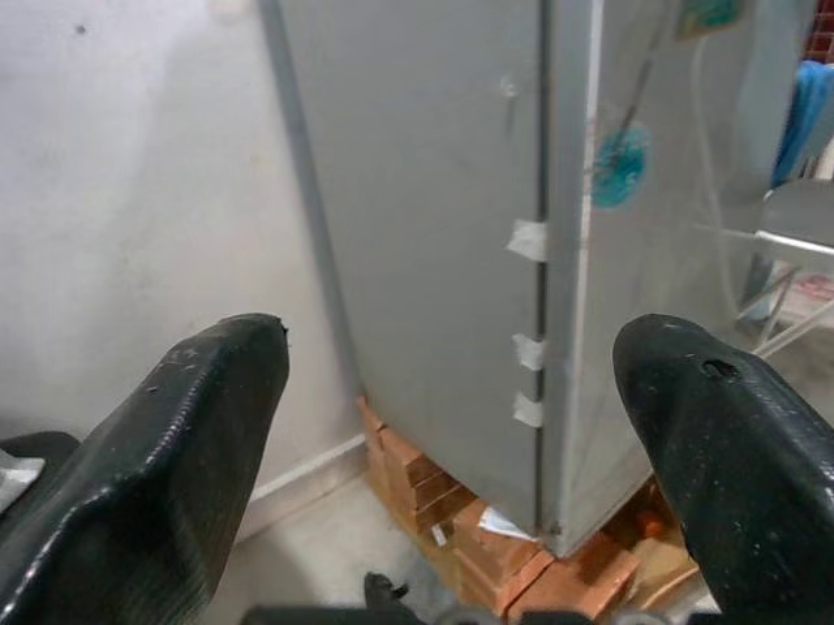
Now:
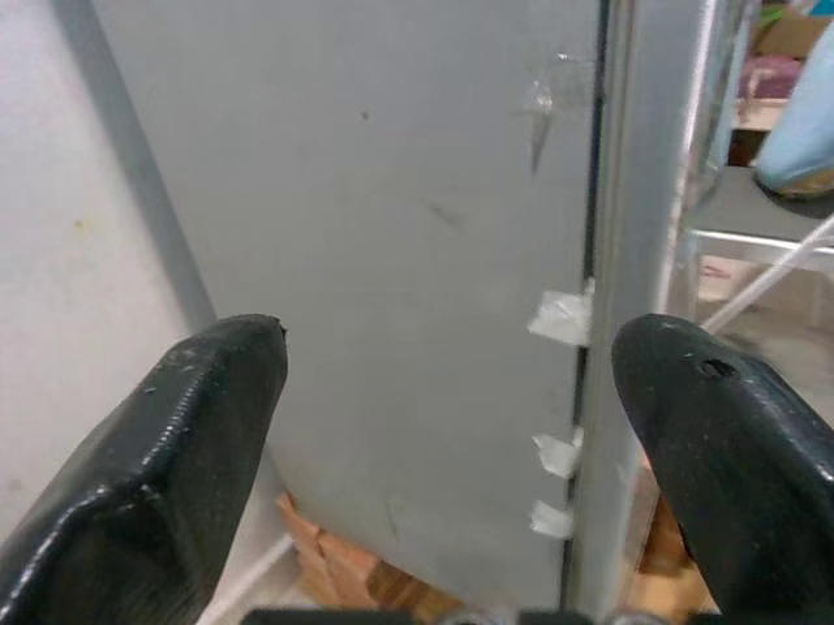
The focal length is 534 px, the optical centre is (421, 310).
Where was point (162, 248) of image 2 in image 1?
[303, 184]
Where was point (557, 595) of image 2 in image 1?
[533, 478]
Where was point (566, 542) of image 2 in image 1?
[538, 431]
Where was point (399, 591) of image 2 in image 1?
[434, 488]
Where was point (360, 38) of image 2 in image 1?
[421, 44]
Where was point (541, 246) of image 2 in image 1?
[513, 186]
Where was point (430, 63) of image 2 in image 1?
[456, 61]
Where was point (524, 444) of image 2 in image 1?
[508, 342]
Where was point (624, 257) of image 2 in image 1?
[561, 197]
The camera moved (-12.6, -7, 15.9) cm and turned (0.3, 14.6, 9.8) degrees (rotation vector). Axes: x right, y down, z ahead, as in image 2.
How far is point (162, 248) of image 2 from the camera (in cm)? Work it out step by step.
In image 1: (303, 184)
Lens distortion: small
With the camera's turn undone = (303, 184) rotated by (-0.3, -14.6, -9.8) degrees = (127, 211)
Shift in y = 211 - 248 = -37 px
Pixels from centre = 211 - 310 = -99 px
Depth = (focal length * move down - pixels from centre * move ahead) / shift = (534 * (-7) - (-99) * 15.9) / (-37) = (-3738 - (-1574.1)) / (-37) = -2163.9 / (-37) = 58.5 cm
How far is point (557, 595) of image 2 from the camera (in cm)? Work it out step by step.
In image 1: (533, 478)
Lens distortion: small
With the camera's turn undone = (533, 478) rotated by (-0.3, -14.6, -9.8) degrees = (422, 467)
Shift in x = 422 - 557 = -135 px
Pixels from centre = 422 - 421 = 1 px
Depth = (focal length * move right - pixels from centre * move ahead) / shift = (534 * (-12.6) - 1 * 15.9) / (-135) = (-6728.4 - 15.9) / (-135) = -6744.3 / (-135) = 50.0 cm
